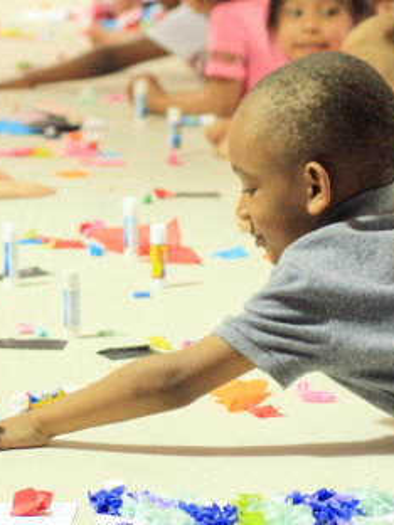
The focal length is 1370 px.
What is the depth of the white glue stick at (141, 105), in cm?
399.0
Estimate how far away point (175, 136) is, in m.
3.451
